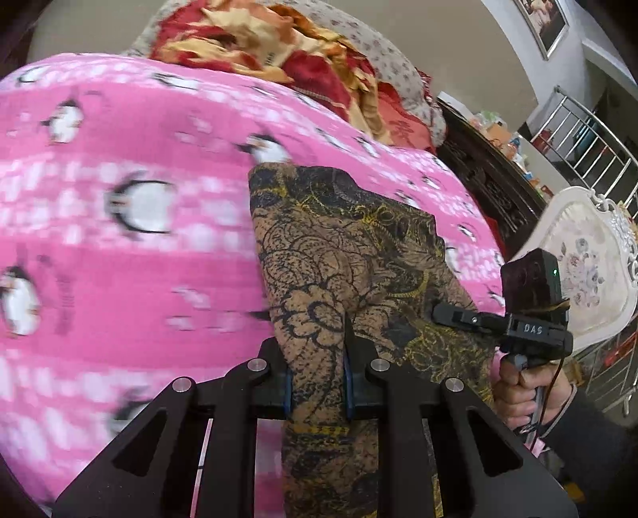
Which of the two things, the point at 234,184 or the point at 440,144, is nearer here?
the point at 234,184

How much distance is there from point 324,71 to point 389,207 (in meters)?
0.583

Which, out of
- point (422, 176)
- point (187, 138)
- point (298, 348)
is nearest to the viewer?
point (298, 348)

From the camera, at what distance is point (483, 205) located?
1.021 m

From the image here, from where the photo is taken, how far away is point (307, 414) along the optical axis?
0.080 metres

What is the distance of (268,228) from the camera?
0.144 meters

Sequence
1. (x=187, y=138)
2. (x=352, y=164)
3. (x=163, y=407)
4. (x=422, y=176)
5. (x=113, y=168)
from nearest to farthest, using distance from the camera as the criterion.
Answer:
(x=163, y=407) → (x=113, y=168) → (x=187, y=138) → (x=352, y=164) → (x=422, y=176)

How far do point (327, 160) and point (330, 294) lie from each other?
0.536ft

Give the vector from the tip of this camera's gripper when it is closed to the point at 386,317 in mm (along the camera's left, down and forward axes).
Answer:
(-47, 4, 27)

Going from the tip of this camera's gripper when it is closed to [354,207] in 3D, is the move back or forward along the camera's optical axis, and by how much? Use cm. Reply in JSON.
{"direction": "forward", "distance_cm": 6.2}

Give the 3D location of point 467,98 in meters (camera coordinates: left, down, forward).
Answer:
(-0.999, -1.071, 1.140)

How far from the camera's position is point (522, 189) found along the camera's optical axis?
2.722 feet

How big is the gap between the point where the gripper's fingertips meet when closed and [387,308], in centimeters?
5.8

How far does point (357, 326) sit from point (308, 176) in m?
0.113

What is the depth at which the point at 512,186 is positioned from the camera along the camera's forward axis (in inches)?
34.34

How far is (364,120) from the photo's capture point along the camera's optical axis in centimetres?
72.9

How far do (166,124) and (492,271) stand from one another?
1.785 feet

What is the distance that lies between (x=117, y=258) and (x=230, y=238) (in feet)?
0.257

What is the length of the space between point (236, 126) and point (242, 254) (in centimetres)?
11.7

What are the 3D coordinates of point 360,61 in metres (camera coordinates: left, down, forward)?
(-0.148, -0.669, 0.623)

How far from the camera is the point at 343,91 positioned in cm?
60.6

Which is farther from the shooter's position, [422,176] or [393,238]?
[422,176]

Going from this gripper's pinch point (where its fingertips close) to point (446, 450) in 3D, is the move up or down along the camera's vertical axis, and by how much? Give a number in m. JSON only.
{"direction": "down", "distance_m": 0.023}

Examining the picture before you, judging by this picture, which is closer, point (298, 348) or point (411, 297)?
point (298, 348)

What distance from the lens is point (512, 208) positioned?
885mm

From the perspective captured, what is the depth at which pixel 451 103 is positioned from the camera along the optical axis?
1.100m

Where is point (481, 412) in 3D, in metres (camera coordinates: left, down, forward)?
(-0.052, 0.048, 0.054)
